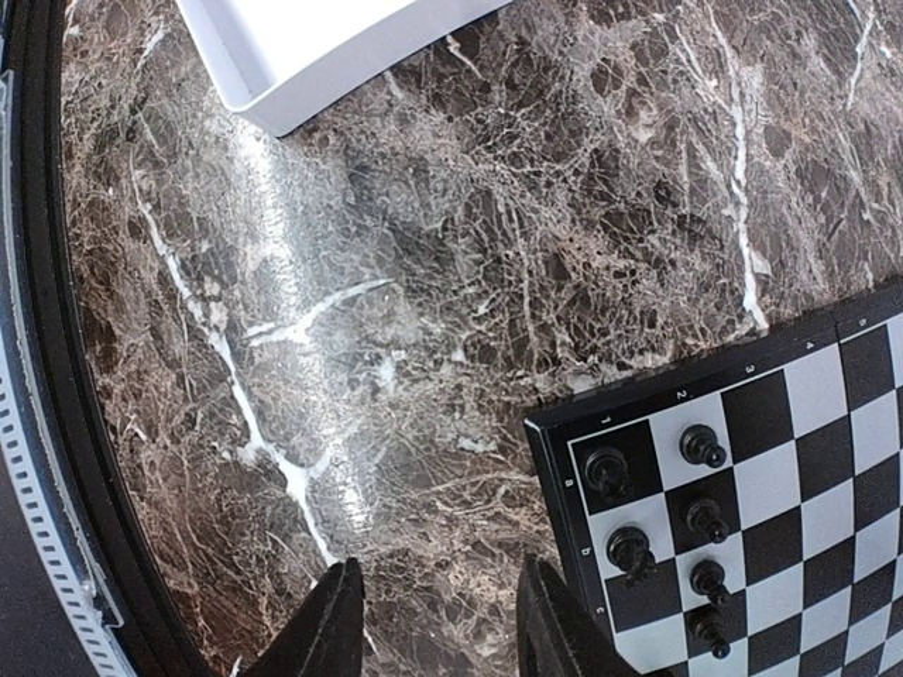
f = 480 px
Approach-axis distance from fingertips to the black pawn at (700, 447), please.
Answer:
6.4cm
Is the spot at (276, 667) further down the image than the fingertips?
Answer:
yes
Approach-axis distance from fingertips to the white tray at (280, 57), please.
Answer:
17.1cm
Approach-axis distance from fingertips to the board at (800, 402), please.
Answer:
7.2cm
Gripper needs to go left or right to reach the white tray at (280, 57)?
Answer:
left
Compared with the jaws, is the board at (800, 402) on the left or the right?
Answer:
right
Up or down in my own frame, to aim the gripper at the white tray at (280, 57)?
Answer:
up
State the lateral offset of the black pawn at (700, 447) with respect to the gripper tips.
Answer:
9.7cm to the right
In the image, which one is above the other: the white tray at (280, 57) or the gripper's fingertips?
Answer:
the white tray at (280, 57)
